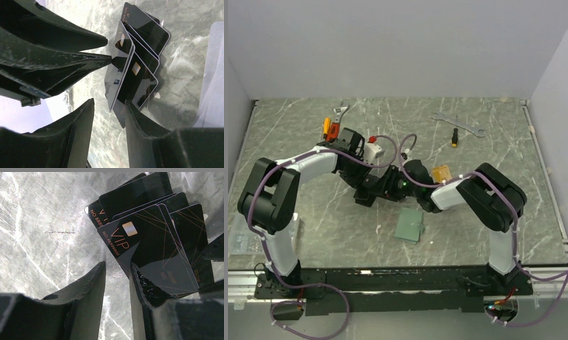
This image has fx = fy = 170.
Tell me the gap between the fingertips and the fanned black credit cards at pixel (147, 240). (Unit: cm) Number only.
3.4
